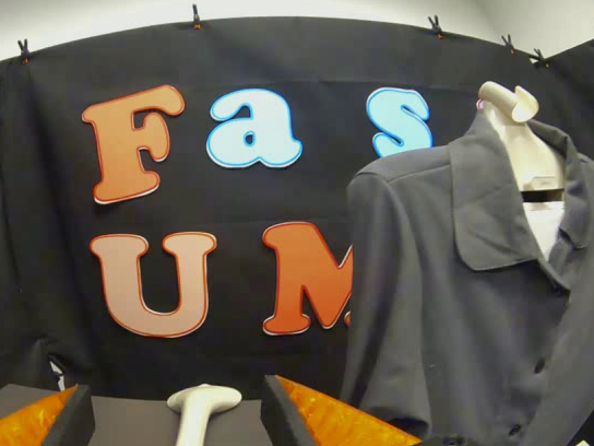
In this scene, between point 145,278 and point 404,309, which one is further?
point 145,278

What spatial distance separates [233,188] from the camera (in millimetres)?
880

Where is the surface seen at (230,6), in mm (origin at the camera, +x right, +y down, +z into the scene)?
(-130, -780, 895)

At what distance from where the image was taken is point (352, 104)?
94.5 cm

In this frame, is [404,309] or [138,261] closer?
[404,309]

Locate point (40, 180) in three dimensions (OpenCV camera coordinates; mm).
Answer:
(-662, -140, 744)

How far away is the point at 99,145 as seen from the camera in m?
0.79

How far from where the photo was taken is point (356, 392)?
0.32 m

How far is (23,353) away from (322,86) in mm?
1204

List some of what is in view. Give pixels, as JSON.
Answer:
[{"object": "dark grey collared shirt", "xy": [478, 296]}, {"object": "pale mannequin torso", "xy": [517, 125]}]

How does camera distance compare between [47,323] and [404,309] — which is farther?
[47,323]

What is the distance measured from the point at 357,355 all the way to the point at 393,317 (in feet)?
0.24

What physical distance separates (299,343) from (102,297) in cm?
56.4

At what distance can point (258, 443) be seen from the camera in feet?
1.30

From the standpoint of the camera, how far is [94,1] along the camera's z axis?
795mm

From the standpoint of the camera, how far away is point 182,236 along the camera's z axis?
85.7 centimetres

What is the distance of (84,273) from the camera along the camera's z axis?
80.1 cm

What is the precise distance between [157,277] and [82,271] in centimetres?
21.2
